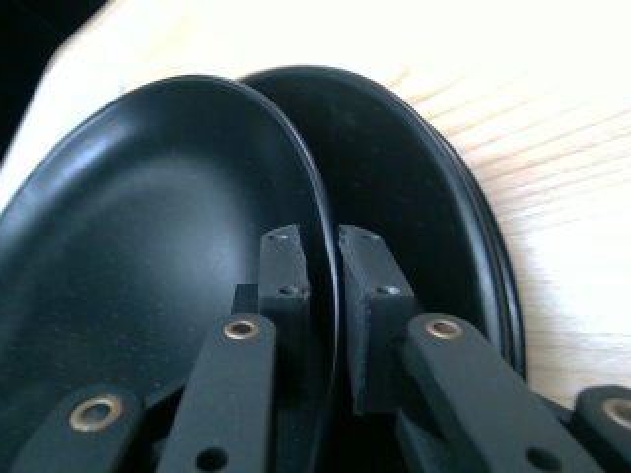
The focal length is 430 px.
Operator: depth of the point at [81, 347]
Measure in centimetres.
Robot: around 18.3 cm
Operator: depth of the point at [448, 223]
Measure in centimetres.
Robot: around 9.6 cm
Operator: depth of the point at [52, 196]
Measure in centimetres.
Robot: around 20.7 cm
